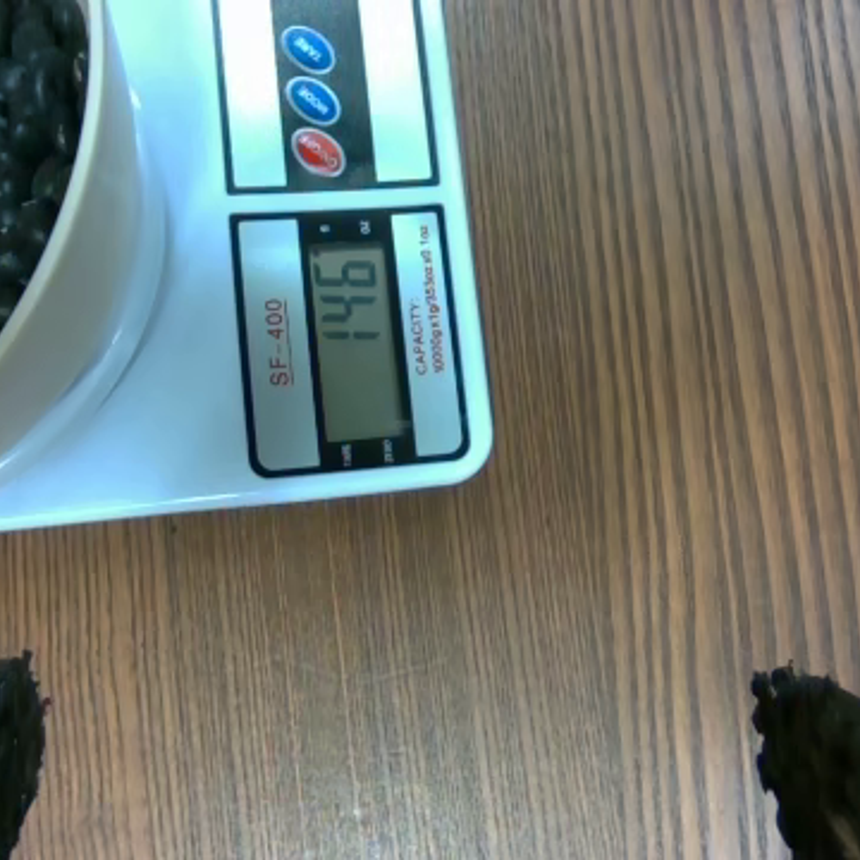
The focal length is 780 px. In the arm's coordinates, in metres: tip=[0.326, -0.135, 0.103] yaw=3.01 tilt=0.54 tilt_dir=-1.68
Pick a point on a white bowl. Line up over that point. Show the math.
White bowl: at (27, 390)
Spot straight below the gripper: (423, 590)
Gap right in the picture ≈ -0.066 m
Gap up in the picture ≈ 0.043 m
Picture right, in the arm's axes = (cos(yaw), sin(yaw)) = (cos(3.01), sin(3.01)) = (-0.991, 0.131)
Picture up, in the arm's axes = (-sin(yaw), cos(yaw)) = (-0.131, -0.991)
Move = gap right * picture right + gap up * picture up = -0.066 * (-0.991, 0.131) + 0.043 * (-0.131, -0.991) = (0.060, -0.051) m
Goal = tip + move = (0.326, -0.135) + (0.060, -0.051) = (0.386, -0.186) m
Length of the move = sqrt(0.060^2 + (-0.051)^2) = 0.079 m
Lined up already (within 0.02 m)? 0.079 >= 0.02, so no
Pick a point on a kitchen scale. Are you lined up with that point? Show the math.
Kitchen scale: at (283, 385)
Spot straight below the gripper: (423, 590)
Gap right in the picture ≈ -0.035 m
Gap up in the picture ≈ 0.053 m
Picture right, in the arm's axes = (cos(yaw), sin(yaw)) = (cos(3.01), sin(3.01)) = (-0.991, 0.131)
Picture up, in the arm's axes = (-sin(yaw), cos(yaw)) = (-0.131, -0.991)
Move = gap right * picture right + gap up * picture up = -0.035 * (-0.991, 0.131) + 0.053 * (-0.131, -0.991) = (0.028, -0.057) m
Goal = tip + move = (0.326, -0.135) + (0.028, -0.057) = (0.354, -0.192) m
Length of the move = sqrt(0.028^2 + (-0.057)^2) = 0.064 m
Lined up (within 0.02 m)? 0.064 >= 0.02, so no
